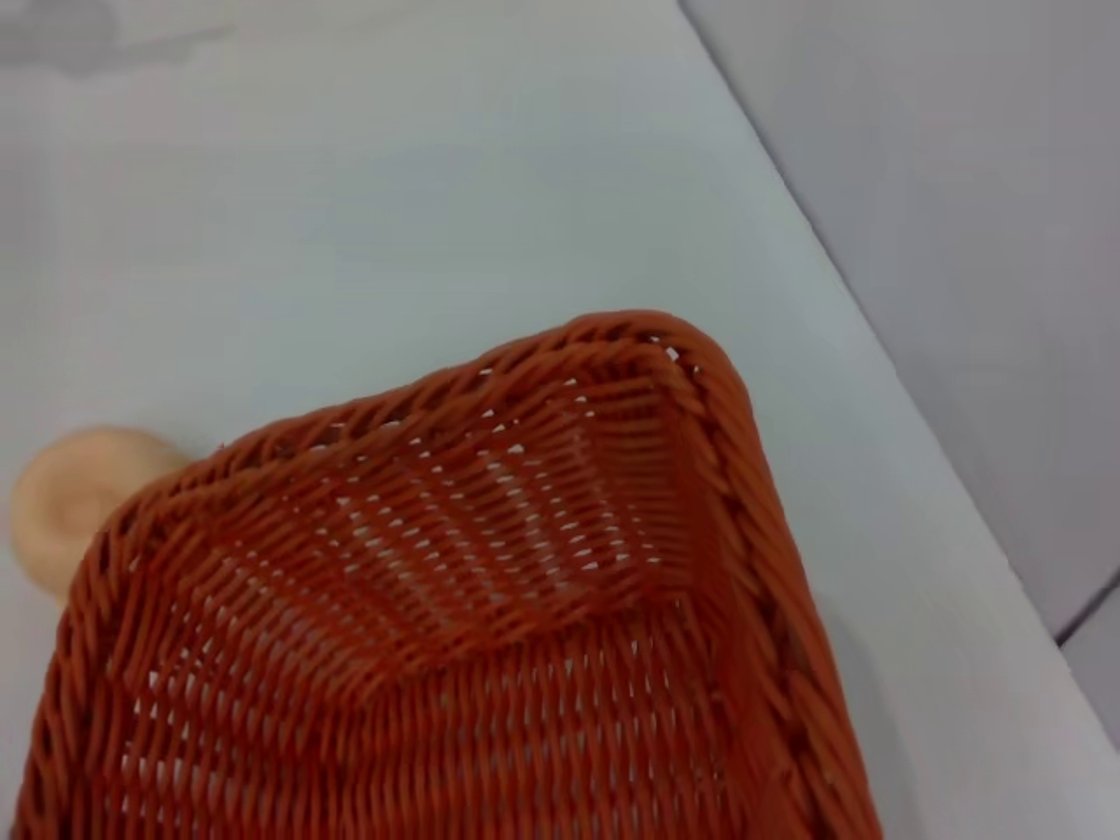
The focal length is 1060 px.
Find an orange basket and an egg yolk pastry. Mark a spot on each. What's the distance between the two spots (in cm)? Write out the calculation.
Orange basket: pixel (471, 613), depth ~ 34.4 cm
Egg yolk pastry: pixel (69, 497), depth ~ 34.2 cm
Difference across the image ~ 13.4 cm
Depth difference = 34.4 - 34.2 = 0.2 cm
Straight-line distance = sqrt(difference across the image**2 + depth difference**2) = sqrt(13.4**2 + 0.2**2) = 13.4 cm
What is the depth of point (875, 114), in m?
0.404
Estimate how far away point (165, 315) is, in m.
0.427
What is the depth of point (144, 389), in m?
0.405
